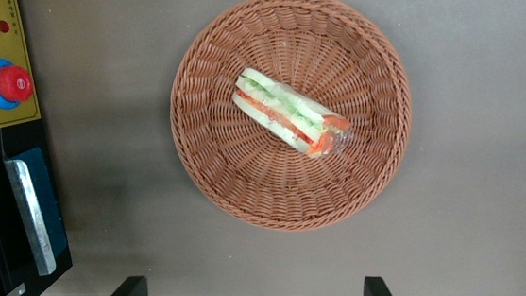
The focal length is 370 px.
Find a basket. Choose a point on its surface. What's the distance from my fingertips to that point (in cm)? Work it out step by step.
Where the fingertips would meet: at (258, 282), depth ≈ 16.3 cm
Basket: at (198, 160), depth ≈ 48.3 cm
Forward = object depth − fingertip depth = 48.3 − 16.3 = 32.0 cm
Right of the fingertips ≈ -10.3 cm
Down from the fingertips ≈ -5.8 cm
Total distance = √(forward² + right² + down²) = √(32.0² + (-10.3)² + (-5.8)²) = 34.1 cm
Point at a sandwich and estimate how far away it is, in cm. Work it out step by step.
Position in the image: (292, 113)
Edges: (274, 134), (298, 93)
Apparent size = √((298 − 274)² + (134 − 93)²) = 48 px
Actual size ≈ 5.2 cm
Depth = focal length × actual size ÷ apparent size = 370 × 5.2 ÷ 48 = 40.1 cm
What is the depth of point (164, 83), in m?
0.495
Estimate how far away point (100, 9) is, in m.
0.469
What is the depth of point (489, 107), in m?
0.484
